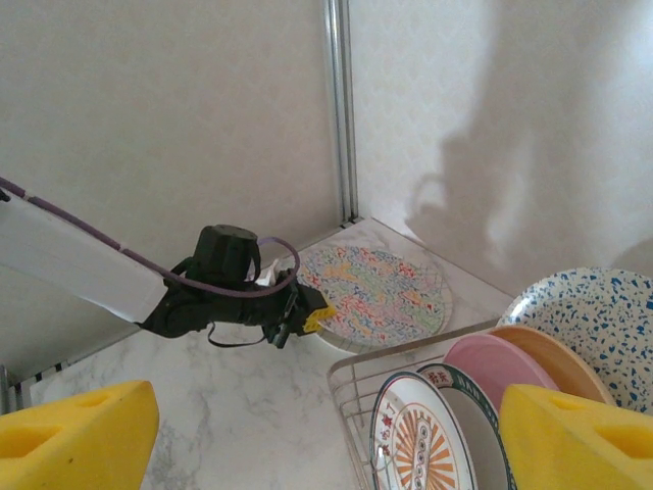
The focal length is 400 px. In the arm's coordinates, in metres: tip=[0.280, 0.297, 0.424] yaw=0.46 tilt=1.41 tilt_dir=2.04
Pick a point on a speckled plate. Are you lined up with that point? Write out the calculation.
Speckled plate: at (597, 310)
Where the gripper would land if lowered vertically: below the picture
Offset right in the picture ~ 0.250 m
Offset up in the picture ~ 0.236 m
Picture right, in the arm's axes = (cos(yaw), sin(yaw)) = (cos(0.46), sin(0.46)) = (0.896, 0.444)
Picture up, in the arm's axes = (-sin(yaw), cos(yaw)) = (-0.444, 0.896)
Move = offset right * picture right + offset up * picture up = 0.250 * (0.896, 0.444) + 0.236 * (-0.444, 0.896) = (0.119, 0.322) m
Target = tip + move = (0.280, 0.297) + (0.119, 0.322) = (0.399, 0.619) m
Length of the move = sqrt(0.119**2 + 0.322**2) = 0.343 m
Lined up (within 0.02 m)? 0.343 >= 0.02, so no
